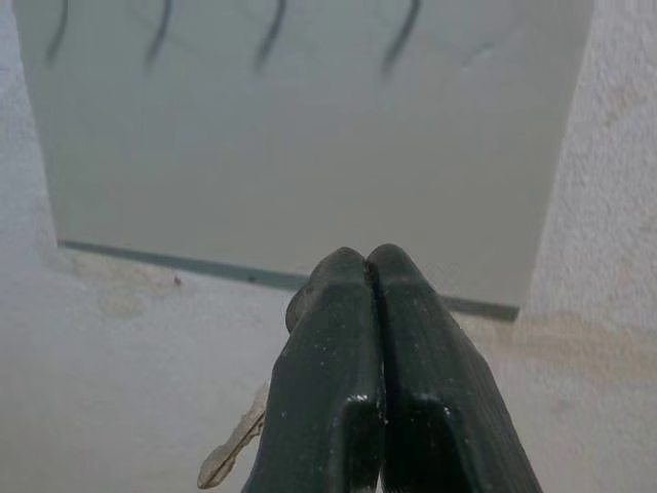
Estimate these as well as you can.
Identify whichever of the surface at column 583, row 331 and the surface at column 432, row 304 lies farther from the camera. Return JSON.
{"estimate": "surface at column 583, row 331"}
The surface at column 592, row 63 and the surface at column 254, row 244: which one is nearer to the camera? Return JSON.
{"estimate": "surface at column 592, row 63"}
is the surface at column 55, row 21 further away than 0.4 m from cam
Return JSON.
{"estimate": false}
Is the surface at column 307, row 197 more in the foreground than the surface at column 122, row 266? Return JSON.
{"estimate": true}
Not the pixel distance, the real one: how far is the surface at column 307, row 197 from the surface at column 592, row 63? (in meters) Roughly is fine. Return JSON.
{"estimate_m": 0.14}
